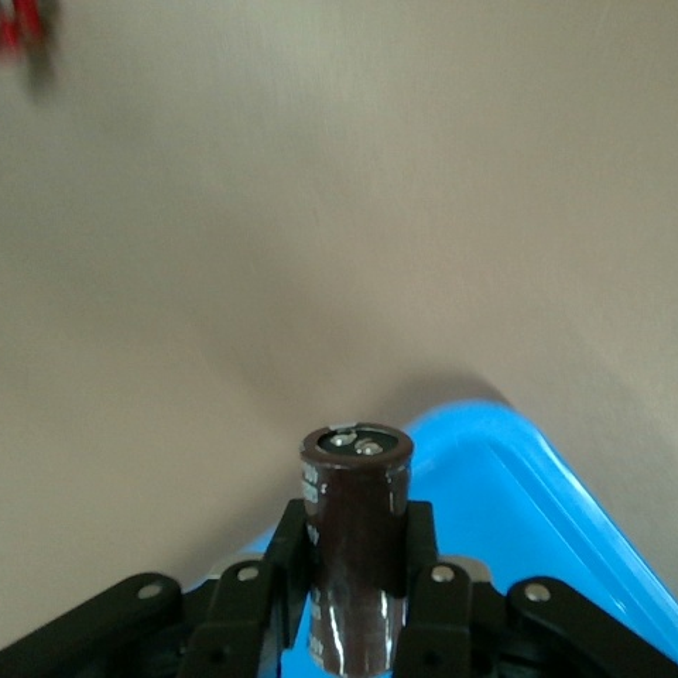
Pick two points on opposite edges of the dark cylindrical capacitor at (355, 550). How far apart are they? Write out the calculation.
Real size: about 2.2 cm
Edges: (315, 550), (404, 550)
Apparent size = 404 - 315 = 89 px
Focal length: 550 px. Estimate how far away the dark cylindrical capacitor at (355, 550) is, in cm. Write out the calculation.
Depth = focal length * real size / apparent size = 550 * 2.2 / 89 = 13.6 cm
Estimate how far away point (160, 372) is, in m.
0.272
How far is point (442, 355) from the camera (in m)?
0.256
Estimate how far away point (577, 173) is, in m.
0.241
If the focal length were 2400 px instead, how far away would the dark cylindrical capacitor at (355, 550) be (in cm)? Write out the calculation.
Depth = focal length * real size / apparent size = 2400 * 2.2 / 89 = 59.3 cm
